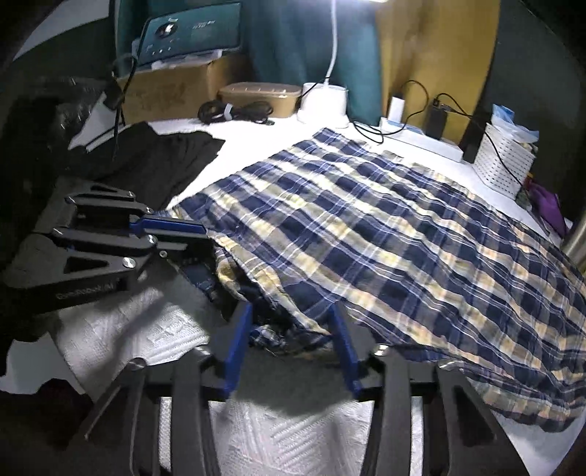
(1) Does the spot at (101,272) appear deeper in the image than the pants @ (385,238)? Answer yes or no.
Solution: no
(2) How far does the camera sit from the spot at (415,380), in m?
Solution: 0.06 m from the camera.
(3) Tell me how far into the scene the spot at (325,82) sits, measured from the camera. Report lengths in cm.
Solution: Roughly 37 cm.
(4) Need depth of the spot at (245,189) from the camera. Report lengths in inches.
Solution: Roughly 8 in from the viewpoint.
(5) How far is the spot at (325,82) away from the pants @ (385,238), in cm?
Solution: roughly 38 cm
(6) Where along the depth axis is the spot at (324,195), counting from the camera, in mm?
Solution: The camera is 209 mm from the spot at (324,195).
